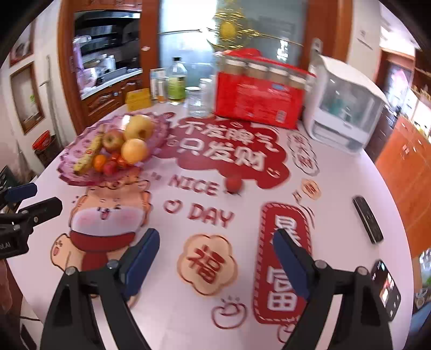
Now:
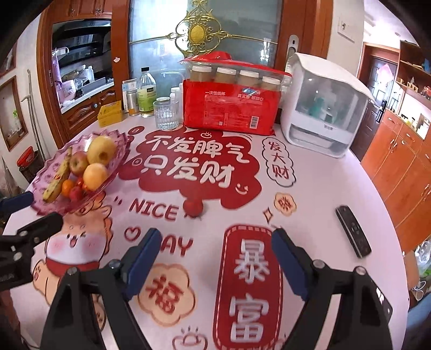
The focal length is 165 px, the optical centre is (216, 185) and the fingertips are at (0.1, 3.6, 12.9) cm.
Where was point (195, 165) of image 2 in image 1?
[230, 150]
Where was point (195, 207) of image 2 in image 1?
[234, 184]
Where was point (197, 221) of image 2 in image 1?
[236, 197]
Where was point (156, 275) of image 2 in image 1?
[198, 245]
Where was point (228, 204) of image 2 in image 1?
[262, 184]
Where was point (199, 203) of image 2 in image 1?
[238, 181]
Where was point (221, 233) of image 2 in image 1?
[258, 208]
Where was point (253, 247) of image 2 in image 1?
[286, 222]
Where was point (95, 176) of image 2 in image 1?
[135, 151]
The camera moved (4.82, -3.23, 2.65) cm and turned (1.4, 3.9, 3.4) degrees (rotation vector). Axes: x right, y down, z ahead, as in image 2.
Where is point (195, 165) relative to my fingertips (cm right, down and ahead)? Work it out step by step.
In image 1: (230, 150)
Lens distortion: small
Corrected for the turn = (230, 150) rotated by (-1.4, -3.9, -3.4) degrees = (217, 154)
Disparity in x = 217 - 195 = 22 px
Pixels from centre = 217 - 216 = 1 px
Depth = (focal length * move right - pixels from centre * move ahead) / disparity = (165 * 4.82 - 1 * 2.65) / 22 = (795.3 - 2.65) / 22 = 792.65 / 22 = 36.0 cm
Right of the camera = (x - centre x) * depth / focal length = (195 - 216) * 36.0 / 165 = -4.6 cm
Down from the camera = (y - centre y) * depth / focal length = (165 - 185) * 36.0 / 165 = -4.4 cm
Offset = (right, down, depth) - fingertips = (-4.6, -4.4, 36.0) - (0.1, 3.6, 12.9) = (-4.7, -8.0, 23.1) cm
Is that point where the fingertips would close? no
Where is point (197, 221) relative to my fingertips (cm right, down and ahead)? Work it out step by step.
In image 1: (236, 197)
Lens distortion: small
Corrected for the turn = (236, 197) rotated by (-1.4, -3.9, -3.4) degrees = (226, 200)
Disparity in x = 226 - 197 = 29 px
Pixels from centre = 226 - 216 = 10 px
Depth = (focal length * move right - pixels from centre * move ahead) / disparity = (165 * 4.82 - 10 * 2.65) / 29 = (795.3 - 26.5) / 29 = 768.8 / 29 = 26.5 cm
Right of the camera: about -3.2 cm
Down from the camera: about 5.9 cm
Offset = (right, down, depth) - fingertips = (-3.2, 5.9, 26.5) - (0.1, 3.6, 12.9) = (-3.3, 2.3, 13.6) cm
Is that point where the fingertips would close? no
